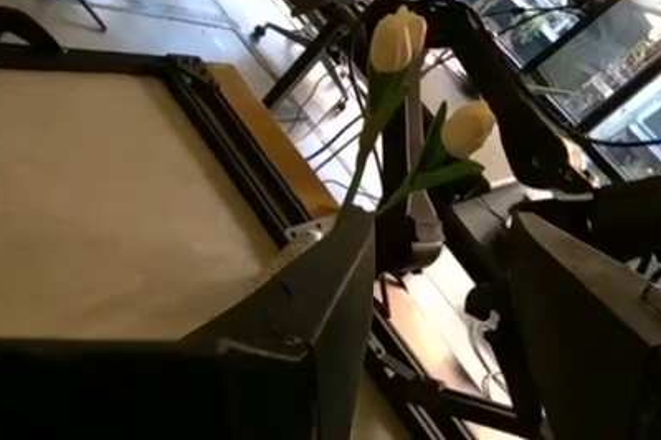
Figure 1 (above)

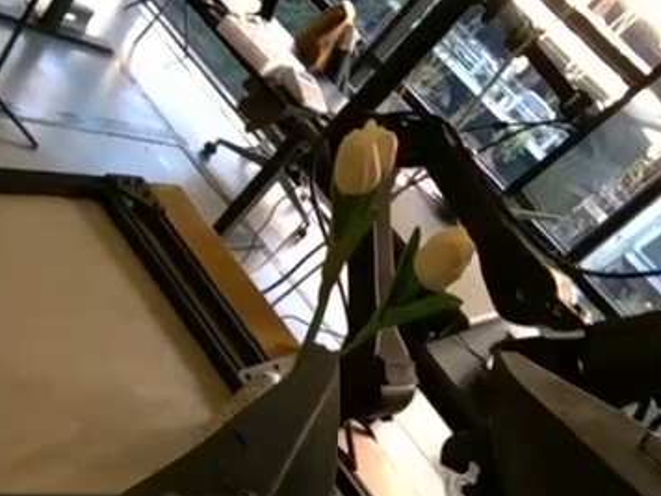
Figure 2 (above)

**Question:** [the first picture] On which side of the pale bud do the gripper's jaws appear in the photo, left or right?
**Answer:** left

